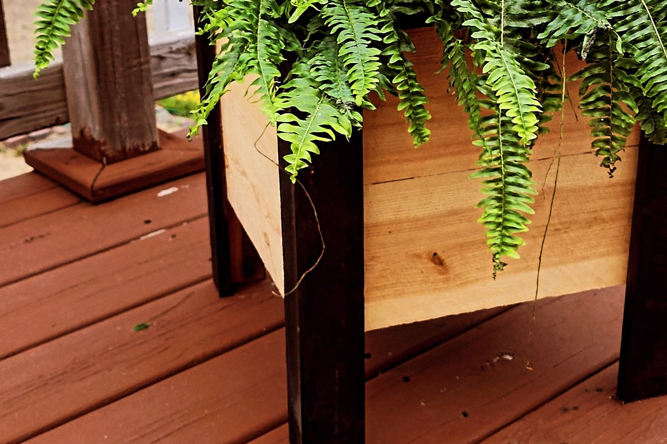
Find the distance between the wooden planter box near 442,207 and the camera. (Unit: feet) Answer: 4.9 ft
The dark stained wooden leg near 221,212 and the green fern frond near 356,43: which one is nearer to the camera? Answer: the green fern frond
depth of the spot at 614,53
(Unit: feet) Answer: 4.4 ft
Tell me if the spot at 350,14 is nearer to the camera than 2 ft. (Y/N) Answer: N
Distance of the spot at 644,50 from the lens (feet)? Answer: 4.4 ft
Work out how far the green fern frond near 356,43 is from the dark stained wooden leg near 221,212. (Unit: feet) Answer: 1.9 ft
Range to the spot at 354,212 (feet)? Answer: 4.7 ft
